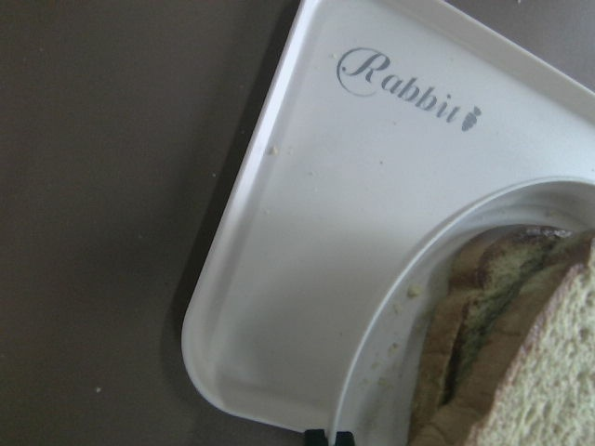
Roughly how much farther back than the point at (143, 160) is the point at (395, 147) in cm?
approximately 3.7 centimeters
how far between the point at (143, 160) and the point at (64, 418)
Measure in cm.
approximately 11.4 centimeters
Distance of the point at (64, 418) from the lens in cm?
approximately 17.8 centimeters
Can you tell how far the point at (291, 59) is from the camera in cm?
approximately 21.4 centimeters
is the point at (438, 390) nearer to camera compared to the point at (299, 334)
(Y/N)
Y
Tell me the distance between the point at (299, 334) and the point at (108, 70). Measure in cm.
approximately 14.9 centimeters
